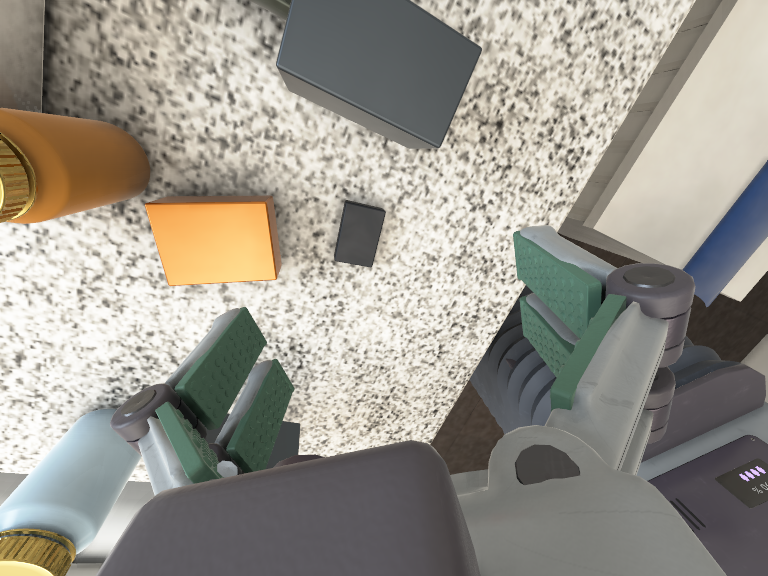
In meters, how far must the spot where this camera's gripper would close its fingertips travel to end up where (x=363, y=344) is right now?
0.245

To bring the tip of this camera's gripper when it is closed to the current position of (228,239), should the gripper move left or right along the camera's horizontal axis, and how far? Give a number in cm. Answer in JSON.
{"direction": "left", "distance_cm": 13.2}

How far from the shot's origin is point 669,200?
2.211ft

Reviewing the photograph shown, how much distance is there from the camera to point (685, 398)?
418mm

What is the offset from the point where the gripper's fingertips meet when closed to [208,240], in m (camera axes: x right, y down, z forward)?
(-0.148, -0.054, 0.118)

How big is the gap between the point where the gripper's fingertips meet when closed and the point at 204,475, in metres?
0.085

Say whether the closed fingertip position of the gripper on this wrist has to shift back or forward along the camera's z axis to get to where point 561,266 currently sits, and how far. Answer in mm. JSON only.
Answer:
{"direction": "back", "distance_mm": 48}

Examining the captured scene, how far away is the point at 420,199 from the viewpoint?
0.314m

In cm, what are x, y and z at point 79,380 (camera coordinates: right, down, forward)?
(-32.1, 9.7, 32.3)

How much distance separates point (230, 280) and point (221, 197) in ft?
0.239

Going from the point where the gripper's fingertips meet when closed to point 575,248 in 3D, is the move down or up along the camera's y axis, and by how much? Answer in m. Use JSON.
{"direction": "up", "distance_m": 0.026}

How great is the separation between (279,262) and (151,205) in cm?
10.7

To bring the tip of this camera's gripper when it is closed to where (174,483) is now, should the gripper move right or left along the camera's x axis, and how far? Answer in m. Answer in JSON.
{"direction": "left", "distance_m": 0.046}

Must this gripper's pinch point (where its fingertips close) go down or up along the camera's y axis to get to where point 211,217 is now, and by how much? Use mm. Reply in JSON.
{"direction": "up", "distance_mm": 71}

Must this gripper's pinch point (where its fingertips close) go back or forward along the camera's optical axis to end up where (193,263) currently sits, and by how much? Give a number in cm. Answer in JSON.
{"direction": "forward", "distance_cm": 12.3}

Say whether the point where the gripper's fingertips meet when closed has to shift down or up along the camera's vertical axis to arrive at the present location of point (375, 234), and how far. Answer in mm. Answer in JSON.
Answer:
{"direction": "up", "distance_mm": 67}

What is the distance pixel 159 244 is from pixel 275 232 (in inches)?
3.56

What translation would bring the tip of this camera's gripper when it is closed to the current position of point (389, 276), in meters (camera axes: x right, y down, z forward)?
(0.004, -0.027, 0.207)

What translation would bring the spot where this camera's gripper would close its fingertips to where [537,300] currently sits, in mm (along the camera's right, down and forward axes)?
(59, -9, -12)

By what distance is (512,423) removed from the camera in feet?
2.264
